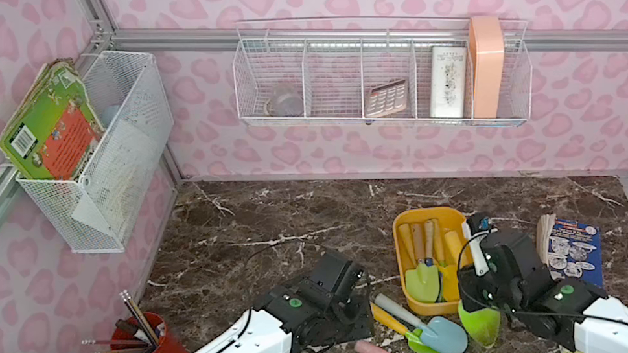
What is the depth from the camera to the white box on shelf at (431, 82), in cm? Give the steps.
Physical size ≈ 13.8 cm
Opposite edges: (431, 46), (431, 118)
Apparent size = 118 - 46 = 72 px
Focal length ≈ 490 px
Distance = focal length · physical size / apparent size = 490 · 13.8 / 72 = 93.9 cm
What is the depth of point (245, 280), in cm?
104.1
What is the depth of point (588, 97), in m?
1.11
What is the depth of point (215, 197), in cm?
119.6
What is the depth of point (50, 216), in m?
0.75
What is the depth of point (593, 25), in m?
0.98
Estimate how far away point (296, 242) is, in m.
1.11
